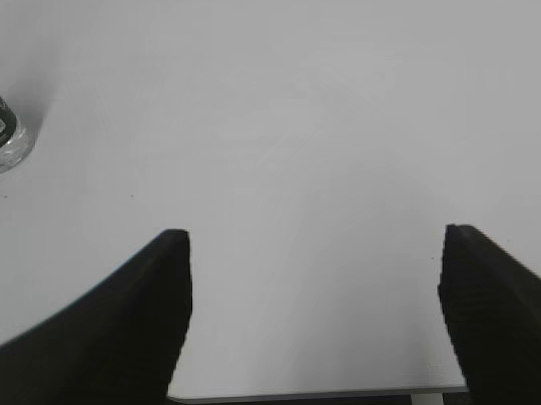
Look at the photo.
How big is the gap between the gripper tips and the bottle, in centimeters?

40.6 cm

